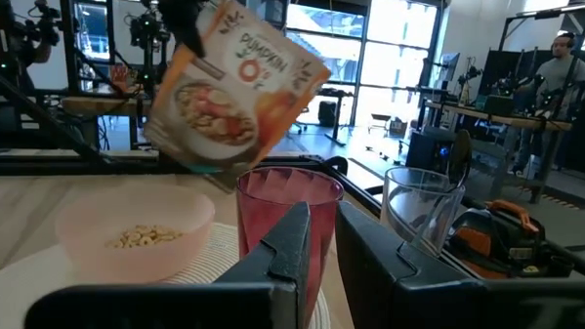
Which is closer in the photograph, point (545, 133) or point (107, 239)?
point (107, 239)

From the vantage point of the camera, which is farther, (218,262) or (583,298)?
(218,262)

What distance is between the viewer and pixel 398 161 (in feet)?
13.903

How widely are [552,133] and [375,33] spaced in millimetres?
2822

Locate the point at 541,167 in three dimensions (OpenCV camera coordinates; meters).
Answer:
(2.584, 0.031, 3.291)

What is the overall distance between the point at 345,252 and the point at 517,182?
12.707ft

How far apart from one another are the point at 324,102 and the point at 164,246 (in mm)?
4891

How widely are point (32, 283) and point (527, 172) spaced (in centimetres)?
415.2

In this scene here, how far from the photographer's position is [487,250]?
1281 millimetres

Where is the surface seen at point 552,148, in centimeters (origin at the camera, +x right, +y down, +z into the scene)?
(264.4, -15.8, 322.8)

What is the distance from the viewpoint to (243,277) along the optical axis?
0.199 feet

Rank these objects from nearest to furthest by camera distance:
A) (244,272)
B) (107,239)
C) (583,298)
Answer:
1. (583,298)
2. (244,272)
3. (107,239)

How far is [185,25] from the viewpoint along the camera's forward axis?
20.07 inches

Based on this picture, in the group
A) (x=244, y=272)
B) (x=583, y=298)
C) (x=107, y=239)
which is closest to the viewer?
(x=583, y=298)

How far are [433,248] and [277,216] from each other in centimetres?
20.5

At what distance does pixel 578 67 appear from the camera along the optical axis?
3.212 meters

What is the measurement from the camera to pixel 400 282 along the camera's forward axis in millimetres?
60

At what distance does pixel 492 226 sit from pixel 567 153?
389.7 cm

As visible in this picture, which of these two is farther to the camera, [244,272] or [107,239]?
[107,239]

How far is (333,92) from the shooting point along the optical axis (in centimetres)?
492.8

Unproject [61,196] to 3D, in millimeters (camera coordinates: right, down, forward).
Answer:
(-390, 55, 540)

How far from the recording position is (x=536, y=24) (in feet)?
12.547

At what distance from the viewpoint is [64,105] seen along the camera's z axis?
63.82 inches
